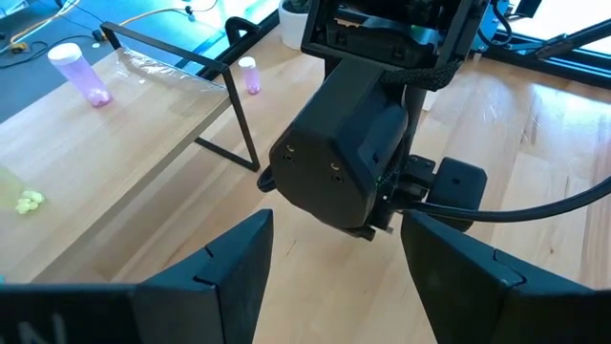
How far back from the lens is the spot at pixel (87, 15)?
The scene depth at the spot at pixel (87, 15) is 2.681 metres.

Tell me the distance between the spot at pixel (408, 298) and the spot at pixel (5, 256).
Taking depth into account, the spot at pixel (408, 298) and the spot at pixel (5, 256) are 0.373 metres apart.

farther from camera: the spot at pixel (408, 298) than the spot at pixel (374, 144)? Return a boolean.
True

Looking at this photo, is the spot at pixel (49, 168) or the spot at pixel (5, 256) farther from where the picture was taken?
Between the spot at pixel (49, 168) and the spot at pixel (5, 256), the object deeper in the scene is the spot at pixel (49, 168).

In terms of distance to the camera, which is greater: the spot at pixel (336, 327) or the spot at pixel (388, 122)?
Of the two, the spot at pixel (336, 327) and the spot at pixel (388, 122), the farther is the spot at pixel (336, 327).

